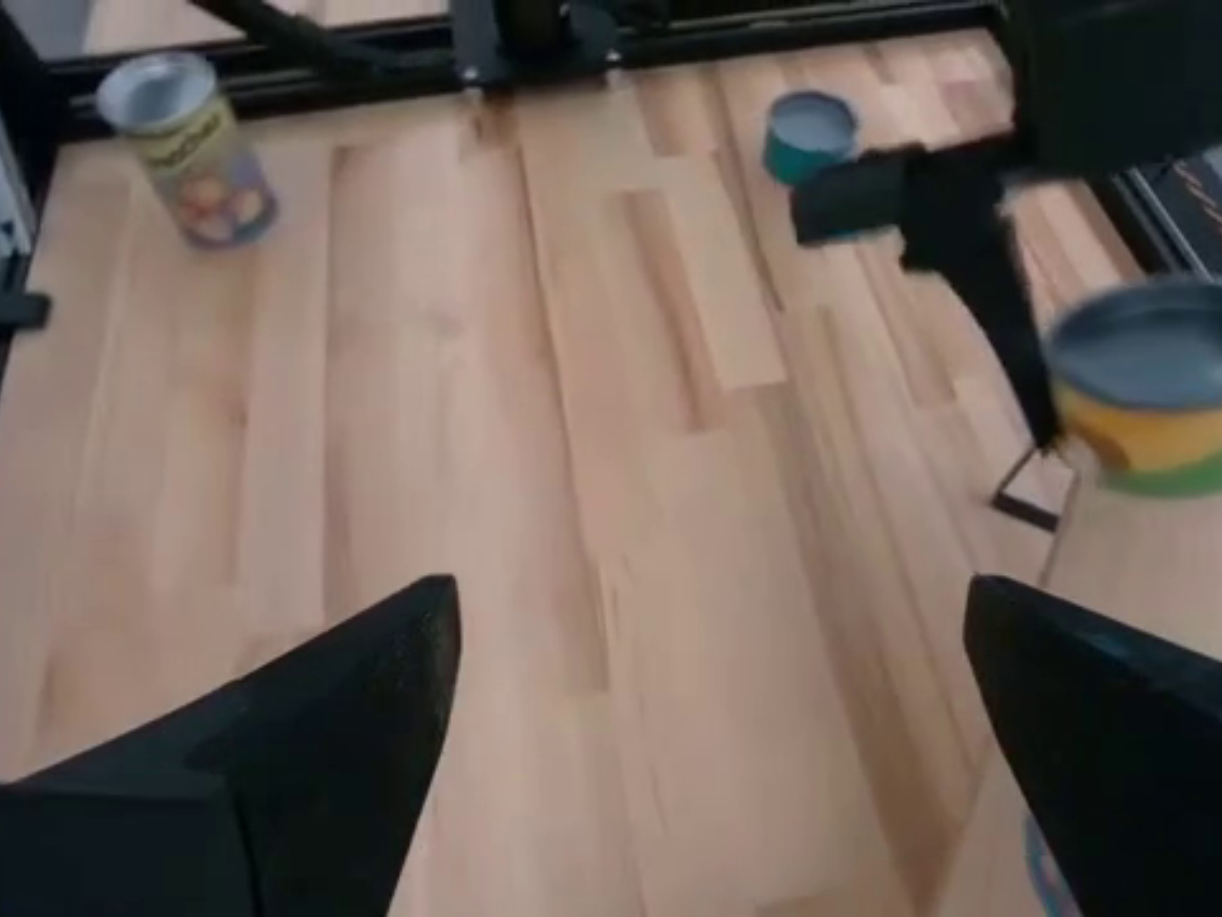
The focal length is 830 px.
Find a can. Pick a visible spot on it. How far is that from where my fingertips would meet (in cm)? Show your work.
Where the fingertips would meet: at (732, 607), depth: about 10.9 cm
Can: at (159, 100), depth: about 48.7 cm
Ahead = object depth - fingertip depth = 48.7 - 10.9 = 37.8 cm
Right of the fingertips: about -30.2 cm
Down from the fingertips: about -23.5 cm
Total distance = sqrt(ahead^2 + right^2 + down^2) = sqrt(37.8^2 + (-30.2)^2 + (-23.5)^2) = 53.8 cm
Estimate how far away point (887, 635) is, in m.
0.42
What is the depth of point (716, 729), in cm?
39.9
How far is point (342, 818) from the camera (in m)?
0.07
